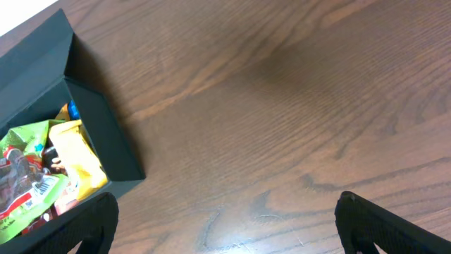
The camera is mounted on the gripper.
Q: What is the distance that the fingertips are from the yellow snack pack at x=87, y=176?
A: 28.3 centimetres
